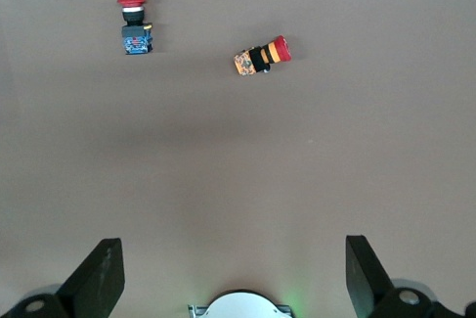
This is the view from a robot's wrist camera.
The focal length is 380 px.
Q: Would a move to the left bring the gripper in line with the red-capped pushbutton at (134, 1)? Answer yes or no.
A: yes
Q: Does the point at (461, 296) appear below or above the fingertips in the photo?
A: below
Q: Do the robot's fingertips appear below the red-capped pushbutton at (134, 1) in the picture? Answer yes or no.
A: yes
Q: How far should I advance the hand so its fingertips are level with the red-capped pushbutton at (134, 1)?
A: 0.375 meters
